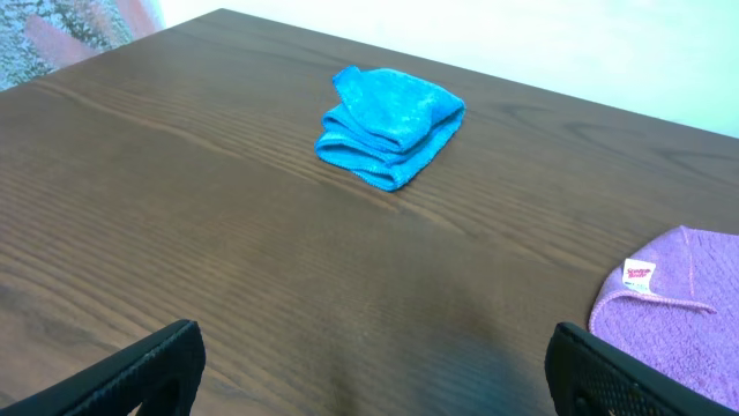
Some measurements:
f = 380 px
<question>Gripper shoves the tag seen at [637, 269] sideways, camera view: which way does it go, left or right?</question>
<answer>right</answer>
<question>Would a rule saying the gripper must be to the right of the tag seen at [637, 269], in the camera's view, be satisfied?</question>
<answer>no</answer>
